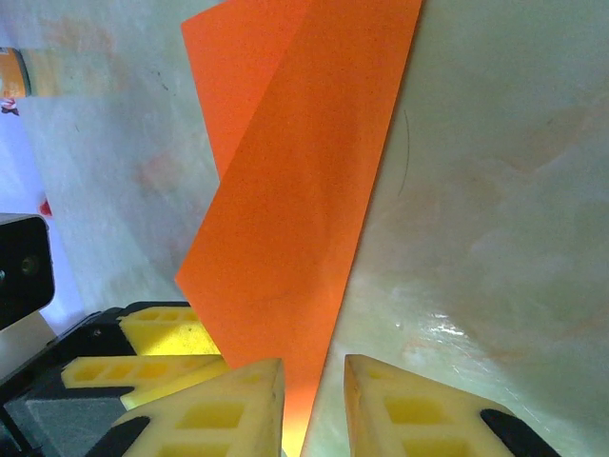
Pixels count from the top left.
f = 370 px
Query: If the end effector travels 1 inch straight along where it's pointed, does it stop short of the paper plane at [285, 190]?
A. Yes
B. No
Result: A
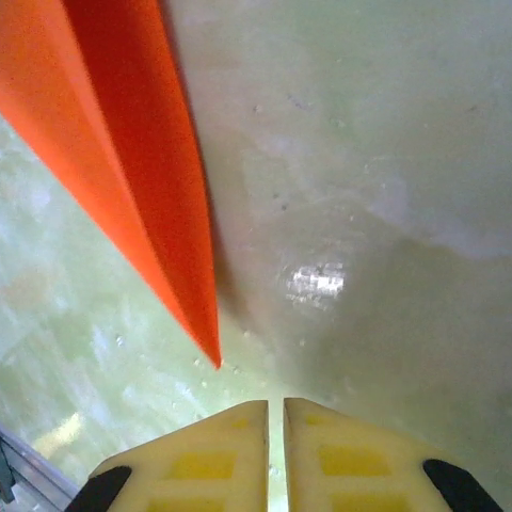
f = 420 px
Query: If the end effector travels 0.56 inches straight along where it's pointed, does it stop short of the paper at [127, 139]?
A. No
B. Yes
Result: B
